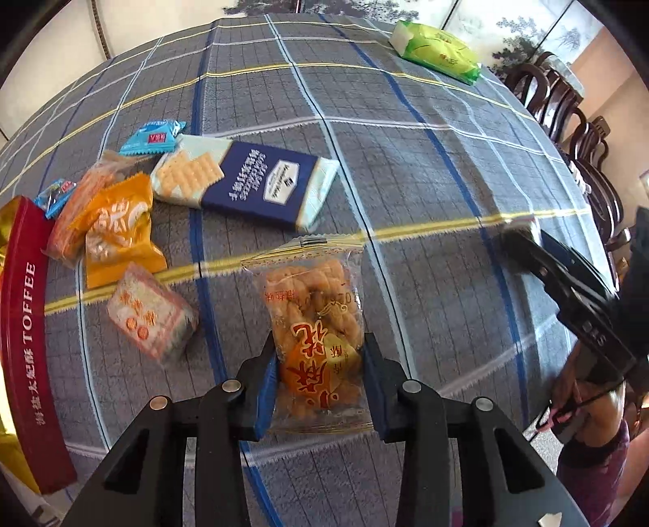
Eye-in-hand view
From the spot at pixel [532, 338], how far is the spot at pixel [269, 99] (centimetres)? Just about 31.3 cm.
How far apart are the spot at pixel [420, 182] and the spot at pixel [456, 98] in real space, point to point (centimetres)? Best guess: 20.4 cm.
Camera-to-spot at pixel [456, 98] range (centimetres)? Estimated at 23.5 cm.
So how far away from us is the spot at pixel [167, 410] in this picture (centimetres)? Approximately 6.0 cm.
